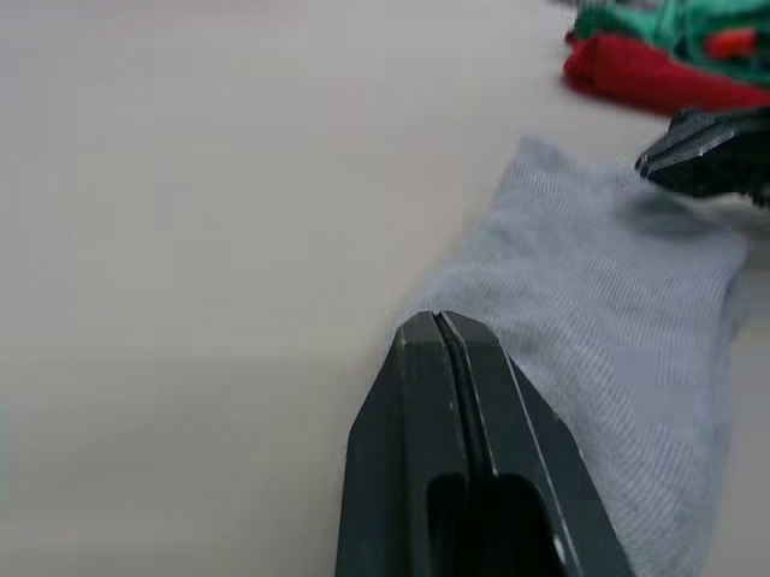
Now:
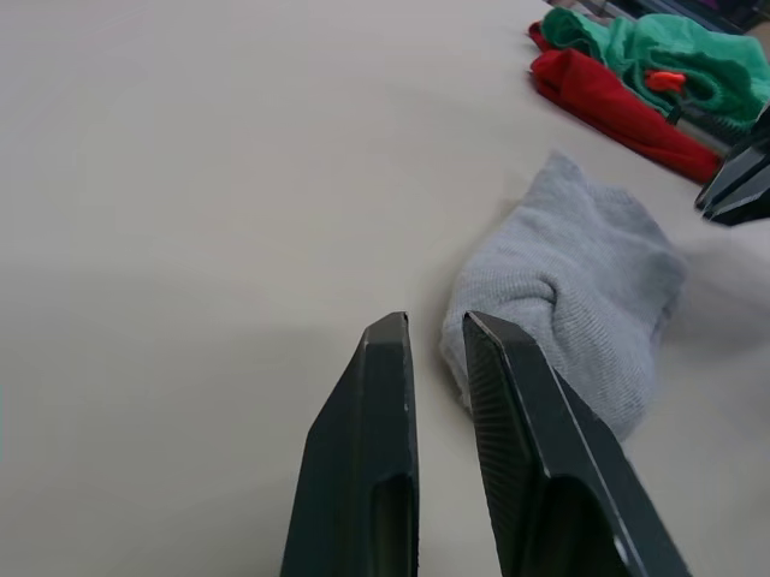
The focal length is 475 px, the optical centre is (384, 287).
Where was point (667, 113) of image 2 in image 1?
[738, 75]
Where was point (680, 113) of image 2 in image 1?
[755, 71]
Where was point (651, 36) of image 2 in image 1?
[709, 10]
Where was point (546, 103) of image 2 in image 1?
[580, 97]
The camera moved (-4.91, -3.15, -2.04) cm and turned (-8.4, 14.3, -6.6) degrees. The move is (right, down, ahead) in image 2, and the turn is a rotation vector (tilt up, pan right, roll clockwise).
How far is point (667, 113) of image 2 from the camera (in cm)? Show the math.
In image 1: (738, 75)
Lens distortion: too large to triangulate
Estimated depth ≈ 39.6 cm
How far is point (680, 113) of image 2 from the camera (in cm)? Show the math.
In image 1: (755, 71)
Lens distortion: too large to triangulate
Estimated depth ≈ 38.5 cm
